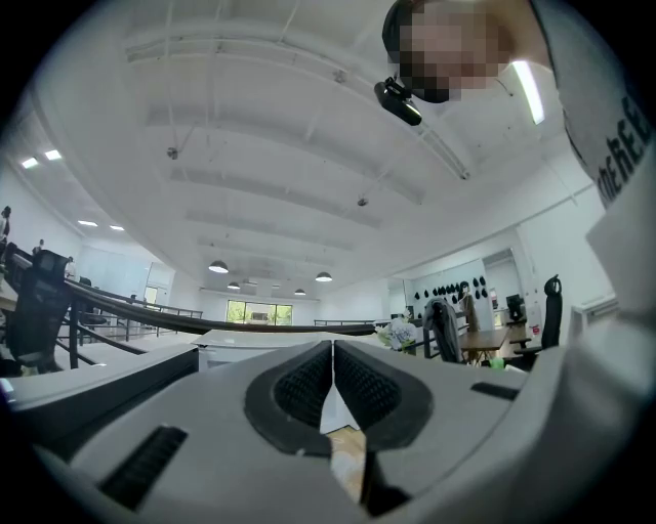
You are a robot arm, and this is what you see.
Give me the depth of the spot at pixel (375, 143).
approximately 7.1ft
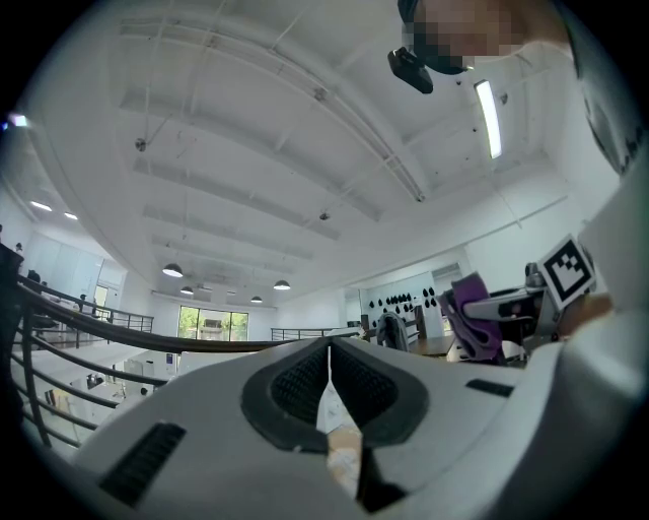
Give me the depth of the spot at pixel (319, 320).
approximately 16.9ft
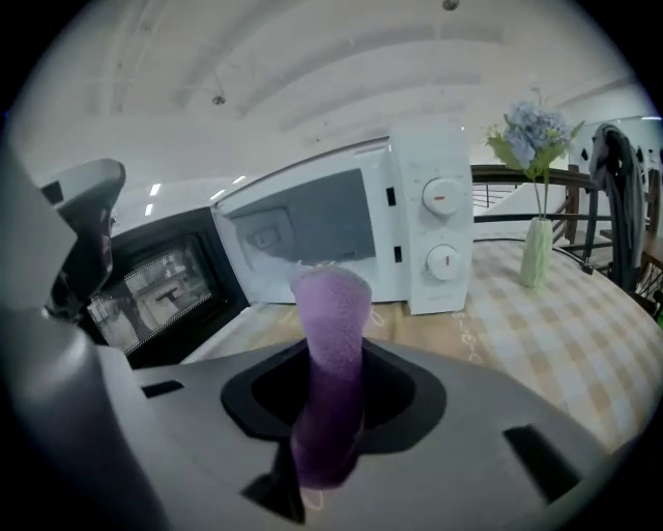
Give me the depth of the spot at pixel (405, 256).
approximately 0.6ft
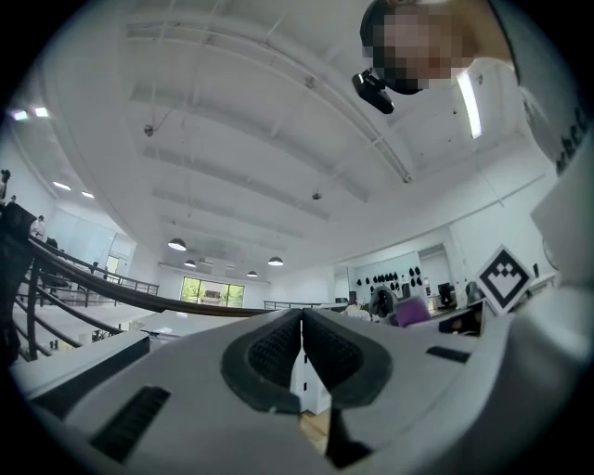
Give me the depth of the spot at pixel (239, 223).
approximately 14.8ft
